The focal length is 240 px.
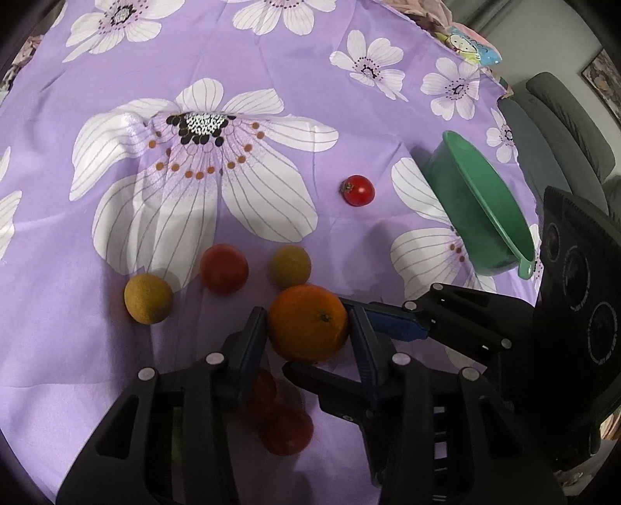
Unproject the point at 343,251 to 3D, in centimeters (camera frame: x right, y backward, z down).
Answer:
(2.5, -18.2, -0.2)

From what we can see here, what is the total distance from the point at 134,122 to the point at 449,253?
0.29 meters

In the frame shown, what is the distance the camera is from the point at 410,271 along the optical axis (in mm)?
199

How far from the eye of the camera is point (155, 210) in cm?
12.9

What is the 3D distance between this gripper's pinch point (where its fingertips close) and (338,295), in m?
0.04

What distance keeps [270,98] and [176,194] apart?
0.17 m

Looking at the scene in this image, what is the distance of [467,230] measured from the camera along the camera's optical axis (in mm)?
203

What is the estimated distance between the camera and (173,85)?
0.18 m

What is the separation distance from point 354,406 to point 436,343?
0.13m

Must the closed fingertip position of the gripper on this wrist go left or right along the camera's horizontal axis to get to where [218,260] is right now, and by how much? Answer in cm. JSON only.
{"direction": "left", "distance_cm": 4.8}

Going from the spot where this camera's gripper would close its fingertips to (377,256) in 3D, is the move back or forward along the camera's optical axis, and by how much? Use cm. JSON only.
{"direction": "forward", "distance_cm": 6.3}

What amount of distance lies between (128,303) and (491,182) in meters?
0.46

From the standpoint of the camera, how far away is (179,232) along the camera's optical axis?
0.13 m

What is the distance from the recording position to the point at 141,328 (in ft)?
0.32

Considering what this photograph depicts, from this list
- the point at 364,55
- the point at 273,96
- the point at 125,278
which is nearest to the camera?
the point at 125,278

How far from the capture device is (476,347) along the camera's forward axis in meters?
0.10

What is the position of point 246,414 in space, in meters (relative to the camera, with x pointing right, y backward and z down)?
(-0.031, -0.091, 0.076)

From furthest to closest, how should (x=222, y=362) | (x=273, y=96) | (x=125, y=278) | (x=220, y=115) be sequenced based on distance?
(x=273, y=96)
(x=220, y=115)
(x=125, y=278)
(x=222, y=362)

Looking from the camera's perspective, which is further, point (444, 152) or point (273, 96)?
point (273, 96)

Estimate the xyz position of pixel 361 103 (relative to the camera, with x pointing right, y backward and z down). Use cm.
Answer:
(7.8, -31.0, -23.4)

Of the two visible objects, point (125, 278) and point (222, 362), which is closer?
point (222, 362)

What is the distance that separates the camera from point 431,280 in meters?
0.20

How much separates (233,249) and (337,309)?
6.4 centimetres

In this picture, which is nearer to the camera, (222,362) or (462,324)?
(222,362)

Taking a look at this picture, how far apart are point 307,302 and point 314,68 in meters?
0.41

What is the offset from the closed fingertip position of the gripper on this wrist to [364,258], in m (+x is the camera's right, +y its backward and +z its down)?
(0.043, -0.057, -0.032)

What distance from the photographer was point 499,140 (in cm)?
56.4
